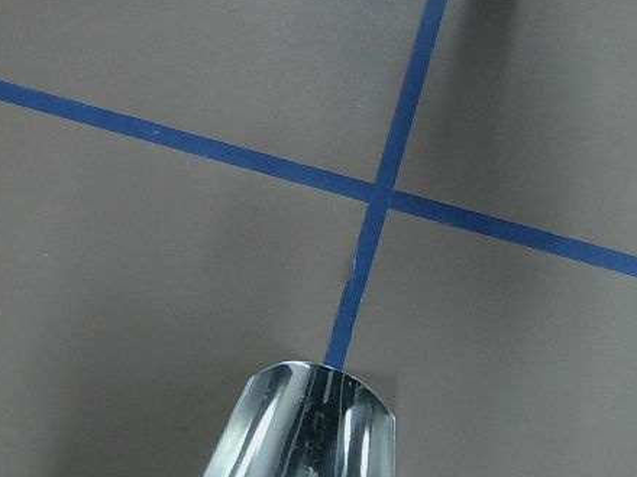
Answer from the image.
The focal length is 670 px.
In camera coordinates, the spot at pixel column 16, row 109 has a depth of 337mm.
The straight-line distance between the spot at pixel column 366, row 424 and the spot at pixel column 2, row 253 is 197mm.
The distance between the lens and the spot at pixel column 366, row 424 is 311mm.
The depth of the spot at pixel column 430, row 19 is 350mm.
Relative to the camera, the spot at pixel column 562, row 395 sits at a depth of 328mm.
The distance from the camera to the spot at pixel column 288, row 311 is 329mm.
